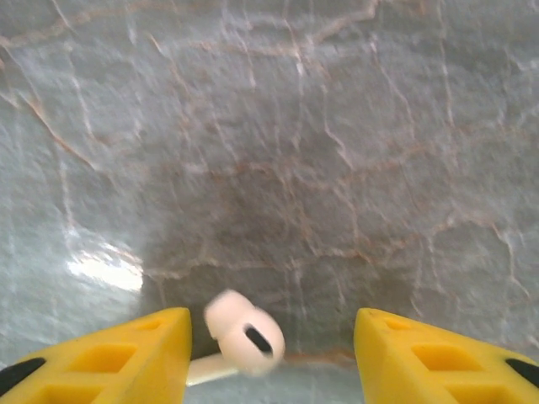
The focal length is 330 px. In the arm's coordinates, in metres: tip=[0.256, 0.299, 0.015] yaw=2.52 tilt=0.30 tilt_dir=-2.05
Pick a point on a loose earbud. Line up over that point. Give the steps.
Loose earbud: at (242, 334)
Spot straight below the gripper: (274, 323)
Gap right in the picture ~ -0.008 m
Gap up in the picture ~ 0.002 m
Picture right, in the arm's axes = (cos(yaw), sin(yaw)) = (cos(2.52), sin(2.52)) = (-0.813, 0.582)
Picture up, in the arm's axes = (-sin(yaw), cos(yaw)) = (-0.582, -0.813)
Move = gap right * picture right + gap up * picture up = -0.008 * (-0.813, 0.582) + 0.002 * (-0.582, -0.813) = (0.005, -0.006) m
Goal = tip + move = (0.256, 0.299) + (0.005, -0.006) = (0.261, 0.293) m
Distance to move = sqrt(0.005**2 + (-0.006)**2) = 0.008 m
Lined up to begin with (within 0.02 m)? 0.008 < 0.02, so yes
